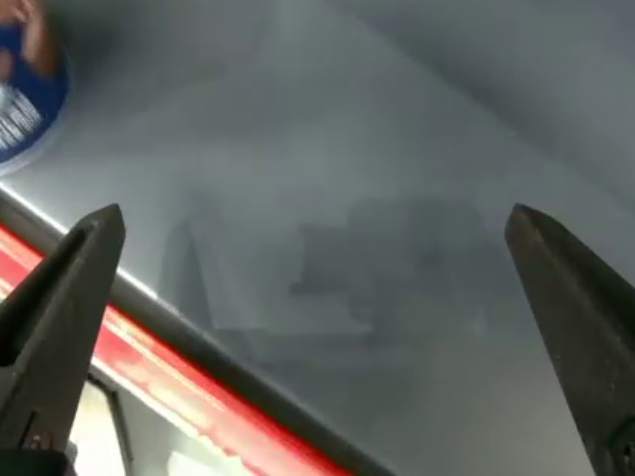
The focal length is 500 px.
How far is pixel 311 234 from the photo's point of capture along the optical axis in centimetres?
18.3

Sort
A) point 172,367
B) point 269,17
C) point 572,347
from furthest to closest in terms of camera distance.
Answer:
point 269,17
point 172,367
point 572,347

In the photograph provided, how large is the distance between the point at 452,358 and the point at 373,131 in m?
0.091

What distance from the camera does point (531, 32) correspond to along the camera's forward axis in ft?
0.755

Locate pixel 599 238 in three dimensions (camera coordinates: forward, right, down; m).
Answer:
(0.211, 0.113, 0.000)

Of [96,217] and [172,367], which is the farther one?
[172,367]

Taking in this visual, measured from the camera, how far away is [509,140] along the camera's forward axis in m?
0.213

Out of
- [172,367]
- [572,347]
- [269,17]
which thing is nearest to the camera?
[572,347]

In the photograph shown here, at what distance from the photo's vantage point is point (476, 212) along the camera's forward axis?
20.1 centimetres

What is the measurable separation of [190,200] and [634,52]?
0.211 m

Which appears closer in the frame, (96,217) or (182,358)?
(96,217)

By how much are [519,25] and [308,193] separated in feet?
0.419

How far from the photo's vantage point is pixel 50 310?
0.282ft

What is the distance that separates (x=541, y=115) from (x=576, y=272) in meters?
0.137

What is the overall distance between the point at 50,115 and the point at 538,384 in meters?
0.196

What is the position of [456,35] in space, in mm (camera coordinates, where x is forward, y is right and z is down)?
(221, 60, -87)

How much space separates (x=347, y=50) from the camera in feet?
0.679

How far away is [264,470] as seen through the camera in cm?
16.5

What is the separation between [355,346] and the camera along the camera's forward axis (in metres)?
0.177

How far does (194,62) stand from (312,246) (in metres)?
0.085

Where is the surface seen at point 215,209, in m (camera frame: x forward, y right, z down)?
(0.177, -0.036, -0.010)

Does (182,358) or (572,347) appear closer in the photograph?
(572,347)

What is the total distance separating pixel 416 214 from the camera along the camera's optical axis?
0.641ft
